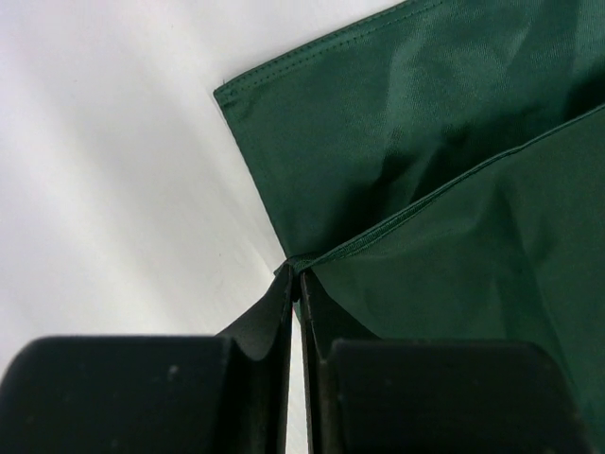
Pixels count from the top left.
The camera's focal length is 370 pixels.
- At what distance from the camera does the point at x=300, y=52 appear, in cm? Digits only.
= 16.8
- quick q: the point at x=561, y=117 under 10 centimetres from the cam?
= No.
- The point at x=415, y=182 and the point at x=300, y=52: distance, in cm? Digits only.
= 8.1
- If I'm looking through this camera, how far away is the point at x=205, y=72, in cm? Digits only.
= 17.9
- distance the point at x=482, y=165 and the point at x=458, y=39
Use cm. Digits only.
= 5.7
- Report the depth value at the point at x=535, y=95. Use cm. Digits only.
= 16.4
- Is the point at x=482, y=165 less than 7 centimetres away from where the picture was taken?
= No.
